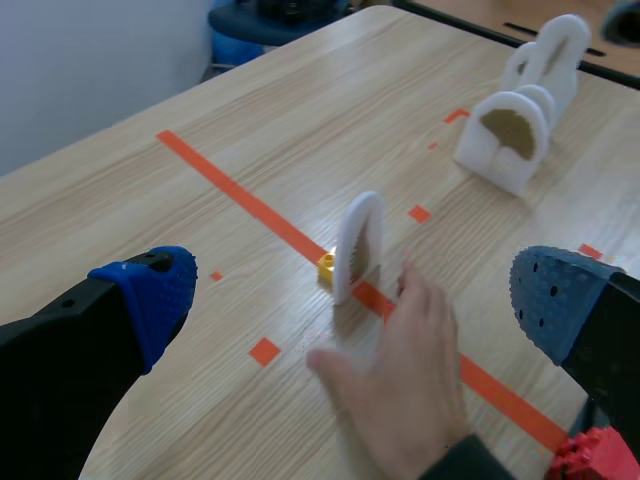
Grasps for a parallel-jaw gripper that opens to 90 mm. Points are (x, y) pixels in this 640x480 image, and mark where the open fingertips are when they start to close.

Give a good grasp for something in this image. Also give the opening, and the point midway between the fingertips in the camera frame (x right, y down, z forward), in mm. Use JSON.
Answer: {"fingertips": [[327, 245], [389, 209]], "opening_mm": 63, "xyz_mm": [28, -16, 309]}

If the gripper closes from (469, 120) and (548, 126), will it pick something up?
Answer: Yes

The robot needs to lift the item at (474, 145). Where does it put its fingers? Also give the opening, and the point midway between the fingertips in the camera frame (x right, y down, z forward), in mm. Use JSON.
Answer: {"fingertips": [[471, 106], [553, 141]], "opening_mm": 90, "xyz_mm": [193, -129, 403]}

